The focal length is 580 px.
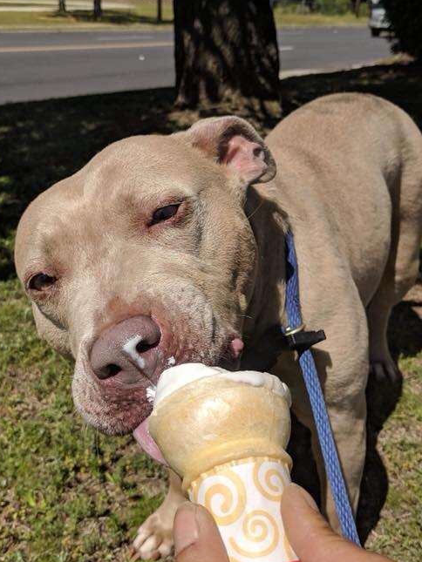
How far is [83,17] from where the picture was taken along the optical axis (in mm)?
45122

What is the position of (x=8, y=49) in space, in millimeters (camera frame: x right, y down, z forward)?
(-8555, -9794, 23982)

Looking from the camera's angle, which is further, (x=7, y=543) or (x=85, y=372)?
(x=7, y=543)

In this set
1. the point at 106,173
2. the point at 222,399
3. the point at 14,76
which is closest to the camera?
the point at 222,399

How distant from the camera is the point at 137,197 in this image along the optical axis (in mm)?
2262

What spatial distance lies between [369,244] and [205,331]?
1695mm

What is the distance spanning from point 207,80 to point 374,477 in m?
7.43

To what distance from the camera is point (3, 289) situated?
508 centimetres

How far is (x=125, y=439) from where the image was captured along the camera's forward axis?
3579 mm

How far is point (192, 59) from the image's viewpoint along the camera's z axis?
9.23 m

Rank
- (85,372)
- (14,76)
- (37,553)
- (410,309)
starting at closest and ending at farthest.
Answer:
(85,372) < (37,553) < (410,309) < (14,76)

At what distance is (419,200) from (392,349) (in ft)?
3.82

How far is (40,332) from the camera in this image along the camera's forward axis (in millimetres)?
2835

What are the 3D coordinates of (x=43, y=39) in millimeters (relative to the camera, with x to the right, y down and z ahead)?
(-8504, -12245, 28834)

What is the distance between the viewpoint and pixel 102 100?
1148 centimetres

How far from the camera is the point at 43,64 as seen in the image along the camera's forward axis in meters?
19.6

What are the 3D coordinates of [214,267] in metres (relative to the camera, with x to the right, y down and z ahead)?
(0.01, -0.05, 2.25)

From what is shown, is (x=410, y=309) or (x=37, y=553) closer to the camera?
(x=37, y=553)

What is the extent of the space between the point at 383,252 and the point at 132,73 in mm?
16624

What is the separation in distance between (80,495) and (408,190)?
287cm

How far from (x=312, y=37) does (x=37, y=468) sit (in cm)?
3643

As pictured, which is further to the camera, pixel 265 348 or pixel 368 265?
pixel 368 265

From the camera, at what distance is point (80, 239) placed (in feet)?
7.51
